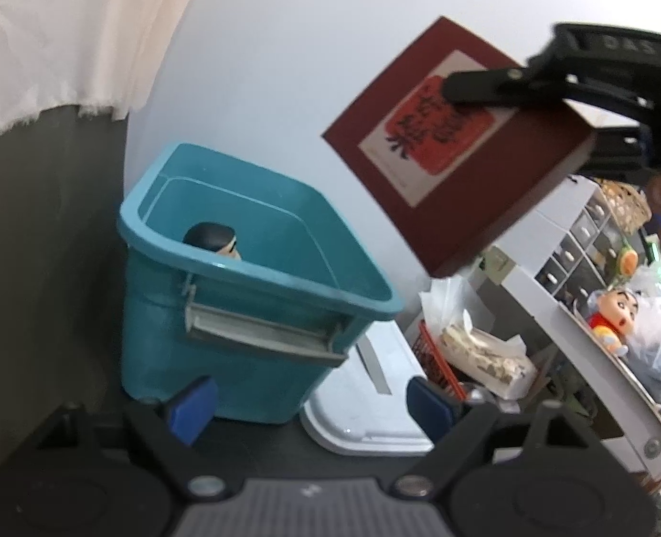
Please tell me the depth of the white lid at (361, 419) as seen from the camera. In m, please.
I'd estimate 0.318 m.
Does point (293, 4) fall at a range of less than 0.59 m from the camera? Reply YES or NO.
YES.
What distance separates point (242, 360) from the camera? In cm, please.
Somewhere near 22.7 cm.
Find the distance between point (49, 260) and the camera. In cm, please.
19.1 cm, roughly.
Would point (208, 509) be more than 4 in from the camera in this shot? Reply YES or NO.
NO.
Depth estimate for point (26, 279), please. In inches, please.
Estimated at 6.1 in.
